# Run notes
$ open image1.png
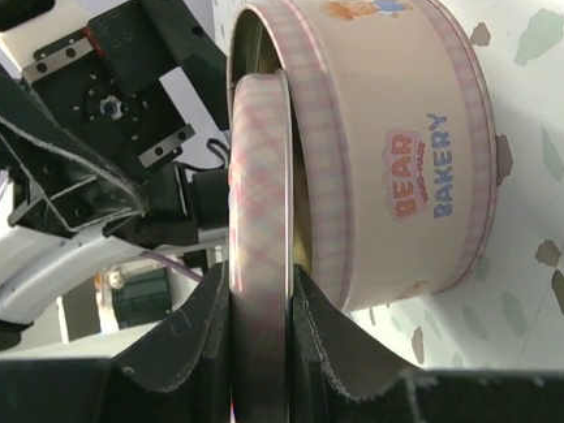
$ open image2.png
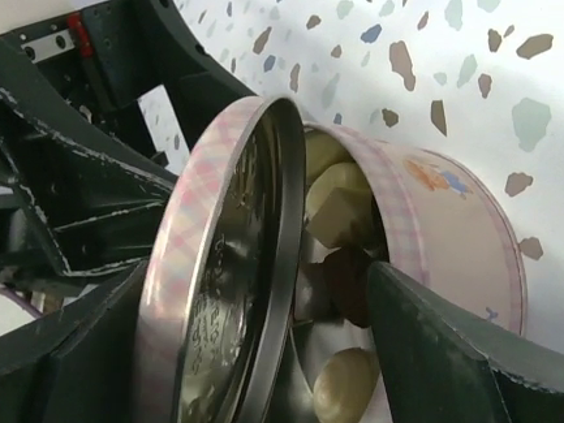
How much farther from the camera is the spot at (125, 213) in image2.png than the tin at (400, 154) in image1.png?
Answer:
0.045 m
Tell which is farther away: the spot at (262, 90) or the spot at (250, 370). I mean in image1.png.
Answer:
the spot at (262, 90)
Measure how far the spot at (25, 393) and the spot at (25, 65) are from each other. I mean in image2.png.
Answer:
0.153 m
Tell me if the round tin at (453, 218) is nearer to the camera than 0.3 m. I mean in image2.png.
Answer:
yes
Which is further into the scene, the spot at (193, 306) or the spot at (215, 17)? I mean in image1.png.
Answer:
the spot at (215, 17)
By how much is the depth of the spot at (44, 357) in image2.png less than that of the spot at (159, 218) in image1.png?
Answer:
0.402 m
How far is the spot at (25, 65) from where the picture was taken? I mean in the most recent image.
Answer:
0.186 m
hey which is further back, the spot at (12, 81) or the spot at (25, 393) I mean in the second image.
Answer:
the spot at (12, 81)
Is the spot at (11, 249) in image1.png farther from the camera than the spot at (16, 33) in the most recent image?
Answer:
yes
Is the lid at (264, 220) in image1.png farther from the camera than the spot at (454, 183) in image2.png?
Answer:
no
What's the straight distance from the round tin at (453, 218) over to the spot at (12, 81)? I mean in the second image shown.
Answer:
0.163 m
